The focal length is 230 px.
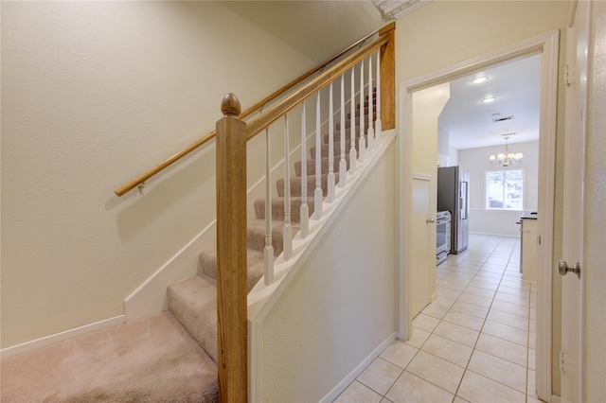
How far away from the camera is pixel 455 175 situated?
4902 mm

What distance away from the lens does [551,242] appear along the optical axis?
138 cm

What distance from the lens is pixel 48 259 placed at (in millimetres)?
1412

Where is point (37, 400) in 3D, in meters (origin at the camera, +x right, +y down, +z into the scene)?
(-1.16, 0.87, 1.01)

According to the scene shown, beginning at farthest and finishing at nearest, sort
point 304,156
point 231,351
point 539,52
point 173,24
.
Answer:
point 173,24
point 539,52
point 304,156
point 231,351

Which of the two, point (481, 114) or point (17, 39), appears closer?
point (17, 39)

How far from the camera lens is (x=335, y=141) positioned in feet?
8.86

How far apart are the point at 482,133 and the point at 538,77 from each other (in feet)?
10.5

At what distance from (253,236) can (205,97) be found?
1.28m

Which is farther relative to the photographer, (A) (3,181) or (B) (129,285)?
(B) (129,285)

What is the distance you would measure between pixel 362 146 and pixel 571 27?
121 centimetres

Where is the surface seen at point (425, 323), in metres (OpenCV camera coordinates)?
(1.22, 1.21, 2.31)

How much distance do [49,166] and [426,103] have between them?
121 inches

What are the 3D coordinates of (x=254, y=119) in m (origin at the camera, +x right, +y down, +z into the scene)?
(-0.22, -0.36, 1.02)

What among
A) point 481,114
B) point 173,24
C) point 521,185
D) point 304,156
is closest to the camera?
point 304,156

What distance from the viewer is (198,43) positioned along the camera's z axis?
6.42ft

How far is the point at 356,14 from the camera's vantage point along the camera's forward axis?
8.90 ft

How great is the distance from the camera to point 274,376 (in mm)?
1097

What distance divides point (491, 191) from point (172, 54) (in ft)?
30.3

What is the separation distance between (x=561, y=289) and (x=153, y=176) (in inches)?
109

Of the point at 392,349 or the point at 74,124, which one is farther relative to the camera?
the point at 392,349

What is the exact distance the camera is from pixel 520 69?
3062 millimetres

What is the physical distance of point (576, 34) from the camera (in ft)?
3.71
